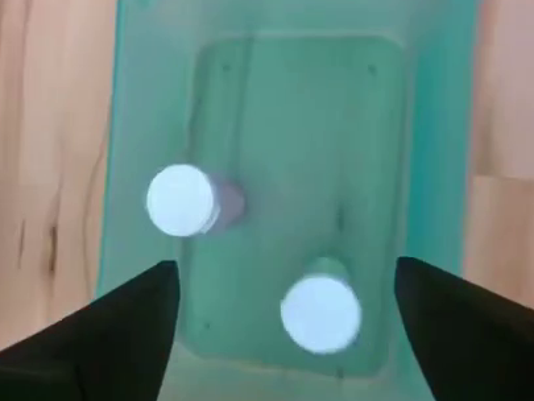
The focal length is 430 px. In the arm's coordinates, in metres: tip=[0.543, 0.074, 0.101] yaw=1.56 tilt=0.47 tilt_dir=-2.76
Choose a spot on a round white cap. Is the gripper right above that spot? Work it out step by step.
Round white cap: at (322, 306)
Where the gripper would land: (307, 259)
Offset right in the picture ≈ 0.009 m
Offset up in the picture ≈ -0.014 m
Picture right, in the arm's axes = (cos(yaw), sin(yaw)) = (cos(1.56), sin(1.56)) = (0.011, 1.000)
Picture up, in the arm's axes = (-sin(yaw), cos(yaw)) = (-1.000, 0.011)
Move = offset right × picture right + offset up × picture up = 0.009 × (0.011, 1.000) + (-0.014) × (-1.000, 0.011) = (0.014, 0.009) m
New position = tip + move = (0.543, 0.074) + (0.014, 0.009) = (0.557, 0.083) m
Distance to move = √(0.014² + 0.009²) = 0.017 m
Lined up (within 0.02 m)? 0.017 < 0.02, so yes
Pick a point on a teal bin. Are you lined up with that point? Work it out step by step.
Teal bin: at (296, 61)
Where the gripper would land: (307, 259)
Offset right in the picture ≈ -0.003 m
Offset up in the picture ≈ 0.100 m
Picture right, in the arm's axes = (cos(yaw), sin(yaw)) = (cos(1.56), sin(1.56)) = (0.011, 1.000)
Picture up, in the arm's axes = (-sin(yaw), cos(yaw)) = (-1.000, 0.011)
Move = offset right × picture right + offset up × picture up = -0.003 × (0.011, 1.000) + 0.100 × (-1.000, 0.011) = (-0.100, -0.002) m
New position = tip + move = (0.543, 0.074) + (-0.100, -0.002) = (0.443, 0.072) m
Distance to move = √((-0.100)² + (-0.002)²) = 0.100 m
Lined up (within 0.02 m)? 0.100 ≥ 0.02, so no
